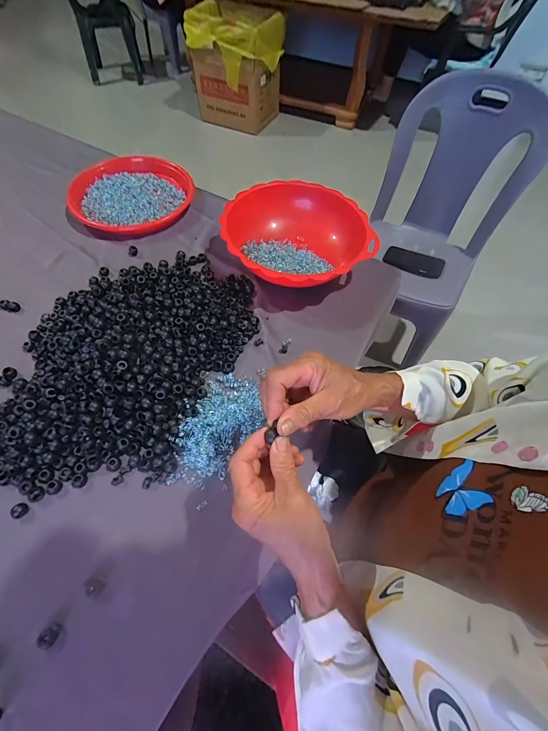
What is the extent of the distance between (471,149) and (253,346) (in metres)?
0.98

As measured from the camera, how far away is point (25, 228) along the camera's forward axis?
1.972ft

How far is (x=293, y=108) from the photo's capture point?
1.99m

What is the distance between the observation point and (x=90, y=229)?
0.58 meters

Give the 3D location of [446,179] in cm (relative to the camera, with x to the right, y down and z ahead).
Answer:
(60.8, -65.3, 107.8)

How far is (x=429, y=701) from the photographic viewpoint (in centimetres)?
18.7

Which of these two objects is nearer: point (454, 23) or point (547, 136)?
point (547, 136)

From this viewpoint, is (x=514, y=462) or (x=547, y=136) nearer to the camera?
(x=514, y=462)

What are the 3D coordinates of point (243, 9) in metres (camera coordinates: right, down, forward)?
(-0.152, -1.743, 1.503)

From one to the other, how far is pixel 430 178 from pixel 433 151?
0.13 m

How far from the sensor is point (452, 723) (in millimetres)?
171

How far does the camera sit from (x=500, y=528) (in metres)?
0.21

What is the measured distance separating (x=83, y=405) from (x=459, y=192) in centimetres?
136.5

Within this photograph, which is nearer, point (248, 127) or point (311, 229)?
point (311, 229)

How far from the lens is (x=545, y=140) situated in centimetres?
82.3

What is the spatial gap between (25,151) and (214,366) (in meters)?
0.75

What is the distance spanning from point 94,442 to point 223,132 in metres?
2.27

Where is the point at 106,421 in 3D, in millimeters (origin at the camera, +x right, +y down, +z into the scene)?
(-207, 69, 379)

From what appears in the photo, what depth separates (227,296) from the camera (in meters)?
0.51

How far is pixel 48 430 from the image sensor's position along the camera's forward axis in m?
0.36

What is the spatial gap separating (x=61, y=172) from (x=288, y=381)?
780 mm

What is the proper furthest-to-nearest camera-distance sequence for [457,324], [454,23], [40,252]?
[454,23]
[457,324]
[40,252]

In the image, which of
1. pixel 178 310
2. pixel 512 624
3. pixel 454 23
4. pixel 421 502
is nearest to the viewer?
pixel 512 624
